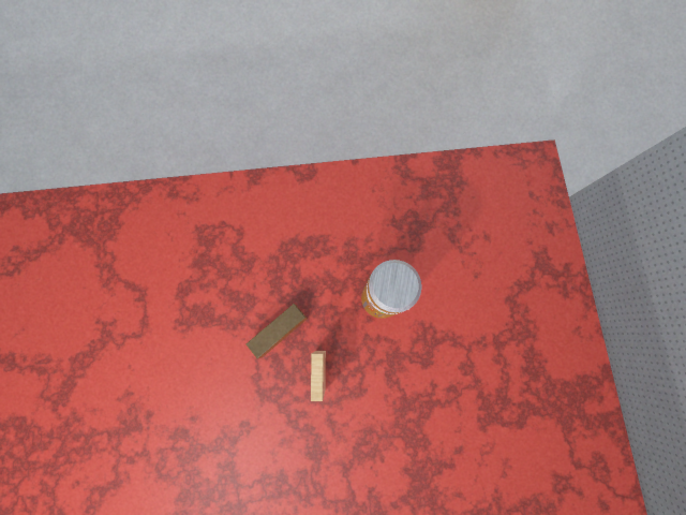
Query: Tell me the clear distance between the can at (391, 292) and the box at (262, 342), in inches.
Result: ~2.9 in
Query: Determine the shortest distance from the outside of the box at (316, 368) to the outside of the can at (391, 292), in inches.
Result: ~2.9 in
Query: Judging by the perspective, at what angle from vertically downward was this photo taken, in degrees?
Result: ~12°
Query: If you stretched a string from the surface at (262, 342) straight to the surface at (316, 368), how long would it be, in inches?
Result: ~3.4 in
